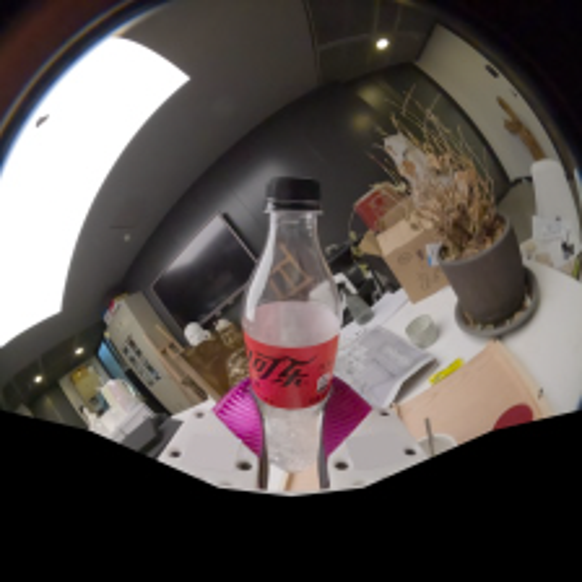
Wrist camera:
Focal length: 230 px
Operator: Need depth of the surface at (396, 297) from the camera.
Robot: 893 mm
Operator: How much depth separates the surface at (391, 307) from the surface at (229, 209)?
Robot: 1648 mm
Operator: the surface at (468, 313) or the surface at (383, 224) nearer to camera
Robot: the surface at (468, 313)
